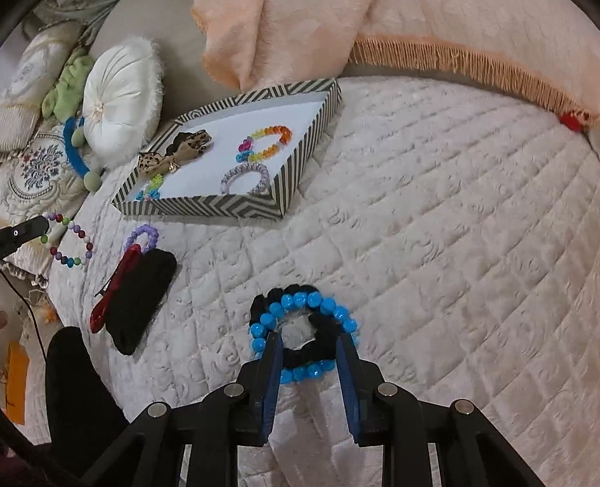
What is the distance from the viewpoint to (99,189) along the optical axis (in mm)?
568

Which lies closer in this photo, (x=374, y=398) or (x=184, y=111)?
(x=374, y=398)

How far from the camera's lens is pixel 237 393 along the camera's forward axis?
0.234ft

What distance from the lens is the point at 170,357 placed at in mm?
182

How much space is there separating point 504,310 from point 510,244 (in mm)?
55

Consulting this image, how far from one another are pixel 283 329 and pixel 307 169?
16.3 cm

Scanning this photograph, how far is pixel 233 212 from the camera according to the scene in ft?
0.79

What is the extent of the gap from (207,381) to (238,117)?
39.6cm

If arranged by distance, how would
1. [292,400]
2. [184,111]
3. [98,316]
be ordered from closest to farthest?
1. [292,400]
2. [98,316]
3. [184,111]

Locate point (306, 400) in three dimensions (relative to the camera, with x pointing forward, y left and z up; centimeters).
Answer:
(13.5, -0.4, -9.6)

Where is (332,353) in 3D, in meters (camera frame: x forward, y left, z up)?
(0.132, -0.018, -0.061)

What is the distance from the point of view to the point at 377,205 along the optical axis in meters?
0.20

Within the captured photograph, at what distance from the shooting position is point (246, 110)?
38.7 centimetres

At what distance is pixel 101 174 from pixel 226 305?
2.675 feet

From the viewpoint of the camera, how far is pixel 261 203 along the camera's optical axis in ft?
0.69

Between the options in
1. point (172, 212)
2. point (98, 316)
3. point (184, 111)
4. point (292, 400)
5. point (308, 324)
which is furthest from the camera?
point (184, 111)

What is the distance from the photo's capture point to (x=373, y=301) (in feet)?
0.53

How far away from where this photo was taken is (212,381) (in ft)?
0.52

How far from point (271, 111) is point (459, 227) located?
0.32 m

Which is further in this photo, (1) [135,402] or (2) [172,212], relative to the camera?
(2) [172,212]

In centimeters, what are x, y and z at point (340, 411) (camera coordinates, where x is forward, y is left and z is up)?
(12.5, -2.4, -9.8)

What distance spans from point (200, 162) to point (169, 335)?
0.822 feet
